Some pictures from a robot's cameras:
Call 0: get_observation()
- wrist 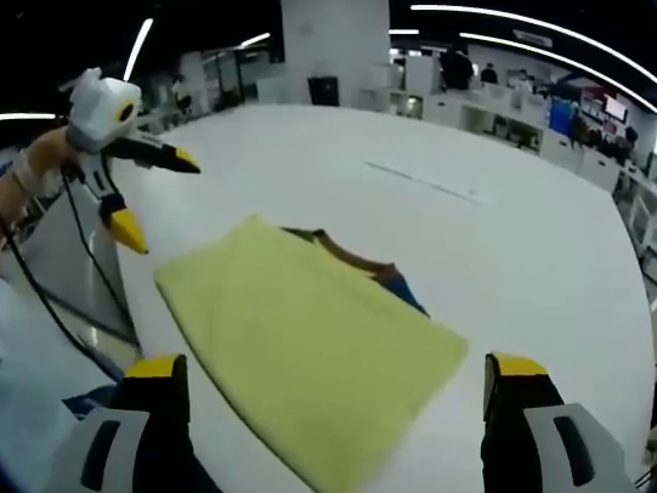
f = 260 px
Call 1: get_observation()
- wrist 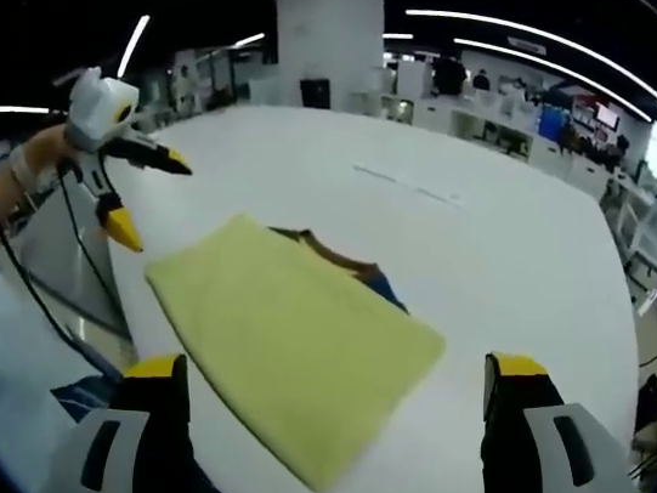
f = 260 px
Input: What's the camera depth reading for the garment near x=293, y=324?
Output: about 26.2 cm
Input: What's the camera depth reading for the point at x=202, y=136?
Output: about 102.0 cm
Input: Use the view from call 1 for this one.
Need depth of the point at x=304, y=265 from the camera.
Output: about 33.8 cm
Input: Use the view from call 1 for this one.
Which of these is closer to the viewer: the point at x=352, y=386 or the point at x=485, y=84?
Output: the point at x=352, y=386
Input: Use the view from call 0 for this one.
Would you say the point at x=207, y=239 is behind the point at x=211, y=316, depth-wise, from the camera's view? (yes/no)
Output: yes
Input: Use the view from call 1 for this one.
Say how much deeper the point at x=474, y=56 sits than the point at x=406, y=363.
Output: about 345.7 cm
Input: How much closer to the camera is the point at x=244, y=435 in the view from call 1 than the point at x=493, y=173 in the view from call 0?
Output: 37.9 cm
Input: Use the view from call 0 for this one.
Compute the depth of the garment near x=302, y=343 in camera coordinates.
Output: about 23.8 cm
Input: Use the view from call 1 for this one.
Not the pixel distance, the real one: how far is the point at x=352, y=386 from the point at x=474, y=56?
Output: about 621.9 cm
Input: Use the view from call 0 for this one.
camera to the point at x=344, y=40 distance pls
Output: about 222.9 cm
